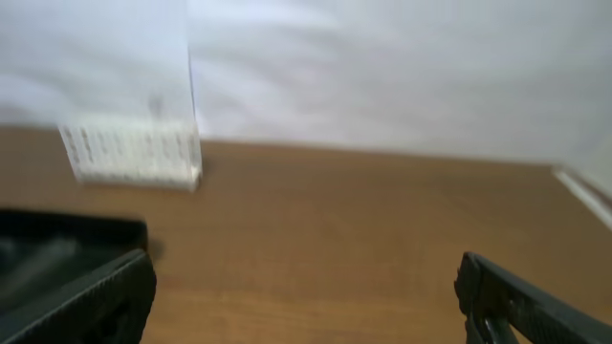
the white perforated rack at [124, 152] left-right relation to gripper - Left.
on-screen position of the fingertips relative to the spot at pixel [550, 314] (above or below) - Above.
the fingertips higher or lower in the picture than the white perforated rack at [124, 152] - Lower.
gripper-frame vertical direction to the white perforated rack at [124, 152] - Down.
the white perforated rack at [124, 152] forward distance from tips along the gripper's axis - 34 cm.
